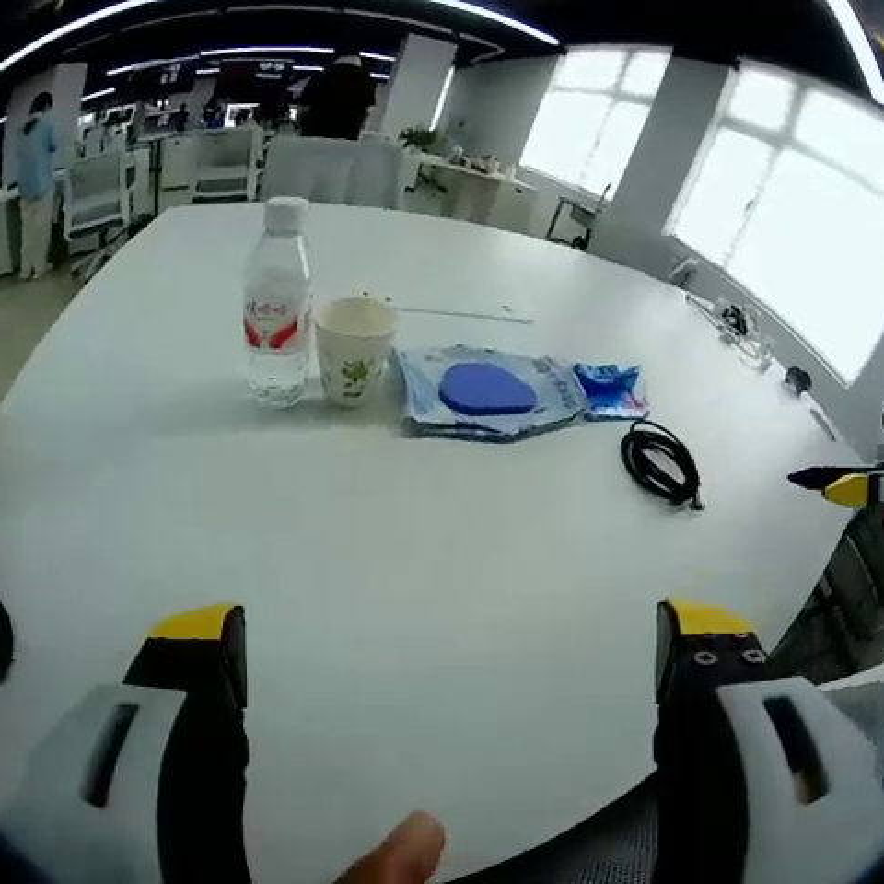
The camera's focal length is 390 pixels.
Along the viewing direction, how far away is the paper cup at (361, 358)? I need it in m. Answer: 0.304
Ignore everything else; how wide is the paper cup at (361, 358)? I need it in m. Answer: 0.060
